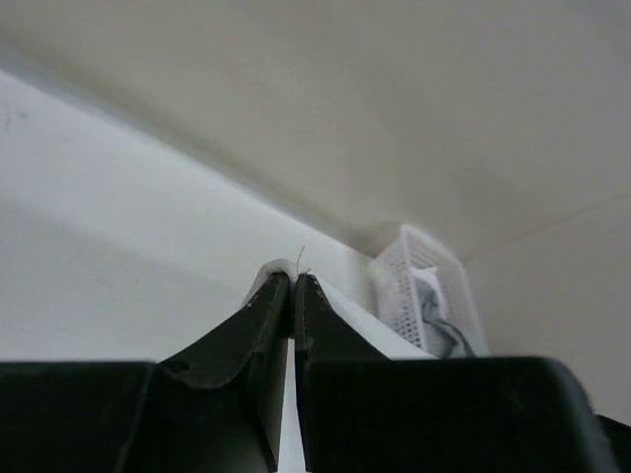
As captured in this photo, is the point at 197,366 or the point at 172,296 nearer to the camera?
the point at 197,366

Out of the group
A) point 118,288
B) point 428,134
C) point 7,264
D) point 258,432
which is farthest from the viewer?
point 428,134

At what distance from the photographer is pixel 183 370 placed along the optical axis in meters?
0.070

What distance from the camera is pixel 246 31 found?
1.614 feet

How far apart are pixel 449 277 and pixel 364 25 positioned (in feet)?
2.096

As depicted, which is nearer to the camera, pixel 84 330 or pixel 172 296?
pixel 84 330

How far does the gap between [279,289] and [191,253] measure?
47.8 centimetres

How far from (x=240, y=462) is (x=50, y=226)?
47.3 cm

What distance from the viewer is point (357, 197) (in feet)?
2.548

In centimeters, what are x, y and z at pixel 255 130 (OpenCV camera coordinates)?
(-8.5, -14.9, 62.3)

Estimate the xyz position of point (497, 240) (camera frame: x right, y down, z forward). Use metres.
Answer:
(0.380, 0.008, 0.937)

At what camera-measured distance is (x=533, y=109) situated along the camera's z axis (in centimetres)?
61.8

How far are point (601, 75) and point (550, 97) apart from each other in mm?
61

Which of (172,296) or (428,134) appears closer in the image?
(172,296)

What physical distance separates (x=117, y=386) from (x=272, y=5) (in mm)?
506

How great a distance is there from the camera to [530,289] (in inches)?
34.82

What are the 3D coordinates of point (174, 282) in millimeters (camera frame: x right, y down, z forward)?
(-172, 56, 539)

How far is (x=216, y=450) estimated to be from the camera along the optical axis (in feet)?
0.174

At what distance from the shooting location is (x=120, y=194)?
20.90 inches

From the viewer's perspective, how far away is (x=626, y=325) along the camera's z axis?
75.1 cm

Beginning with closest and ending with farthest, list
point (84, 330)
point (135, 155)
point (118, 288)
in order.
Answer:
point (84, 330), point (118, 288), point (135, 155)

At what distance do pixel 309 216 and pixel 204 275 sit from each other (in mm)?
270

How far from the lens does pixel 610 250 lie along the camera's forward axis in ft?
2.636
